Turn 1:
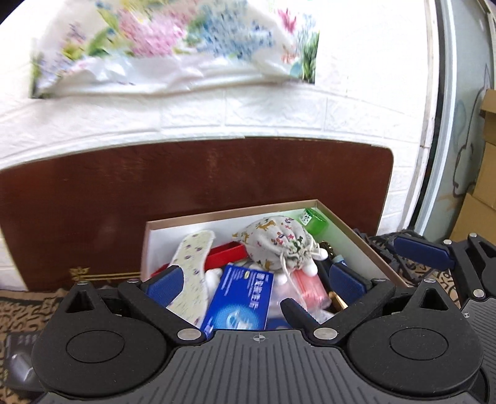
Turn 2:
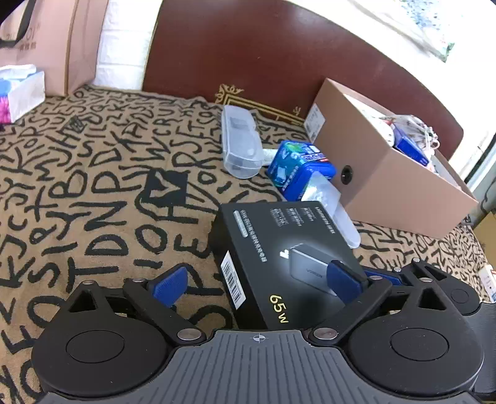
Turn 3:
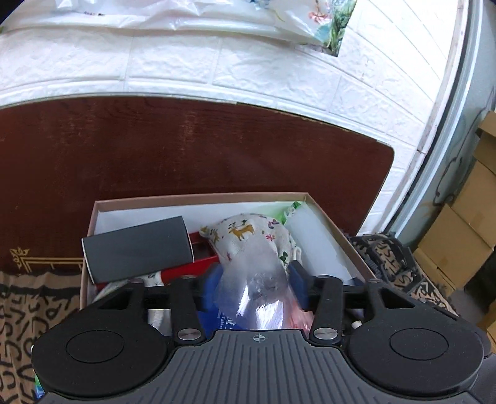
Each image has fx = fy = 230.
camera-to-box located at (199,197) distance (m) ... 0.279
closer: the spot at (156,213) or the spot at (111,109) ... spot at (111,109)
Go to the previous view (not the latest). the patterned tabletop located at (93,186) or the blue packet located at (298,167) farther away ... blue packet
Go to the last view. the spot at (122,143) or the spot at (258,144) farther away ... spot at (258,144)
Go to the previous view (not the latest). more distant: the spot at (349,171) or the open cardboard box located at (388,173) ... spot at (349,171)
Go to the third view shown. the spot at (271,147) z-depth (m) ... 0.292
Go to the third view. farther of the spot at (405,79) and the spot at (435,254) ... spot at (435,254)
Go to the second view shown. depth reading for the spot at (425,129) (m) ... 0.307
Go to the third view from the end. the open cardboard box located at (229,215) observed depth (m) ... 0.372
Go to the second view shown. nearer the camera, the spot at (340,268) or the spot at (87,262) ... spot at (340,268)
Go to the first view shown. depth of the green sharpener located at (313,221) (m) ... 0.375
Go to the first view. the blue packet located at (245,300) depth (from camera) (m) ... 0.217
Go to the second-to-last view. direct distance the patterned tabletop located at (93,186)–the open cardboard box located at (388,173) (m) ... 0.316
